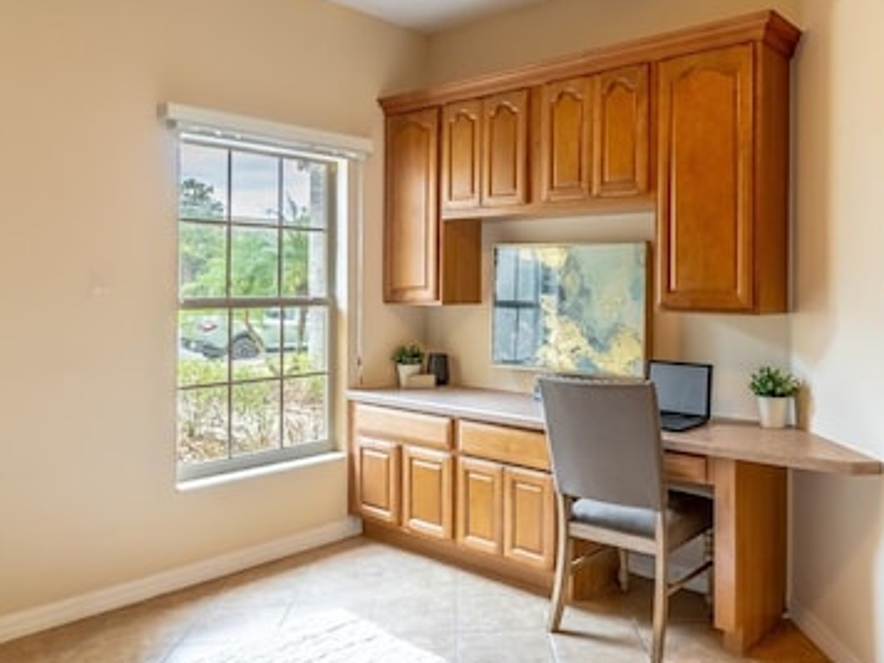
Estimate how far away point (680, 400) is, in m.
2.975
